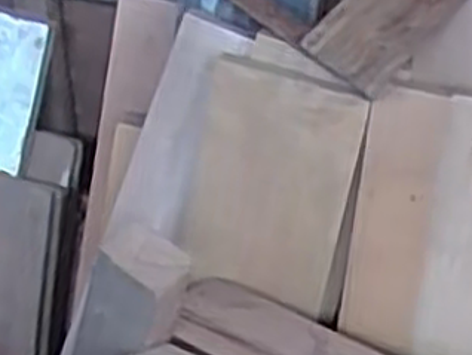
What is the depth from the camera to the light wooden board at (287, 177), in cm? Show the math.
Edges: (287, 47), (242, 285)
Real span across the view ≈ 31.4 cm
Apparent span = √((287 - 242)² + (285 - 47)²) = 242 px
Focal length ≈ 1060 px
Depth = focal length · real span / apparent span = 1060 · 31.4 / 242 = 137.5 cm
